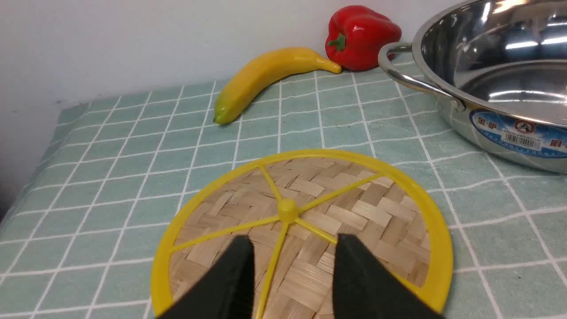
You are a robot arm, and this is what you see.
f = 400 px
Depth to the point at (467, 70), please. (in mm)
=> It's roughly 440 mm from the lens.
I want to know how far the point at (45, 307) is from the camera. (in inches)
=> It's roughly 12.3 in from the lens.
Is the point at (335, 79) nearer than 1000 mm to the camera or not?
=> yes
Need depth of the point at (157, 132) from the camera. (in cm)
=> Close to 49.3 cm.
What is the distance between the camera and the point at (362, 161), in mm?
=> Its depth is about 355 mm.
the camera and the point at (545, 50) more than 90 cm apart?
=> no
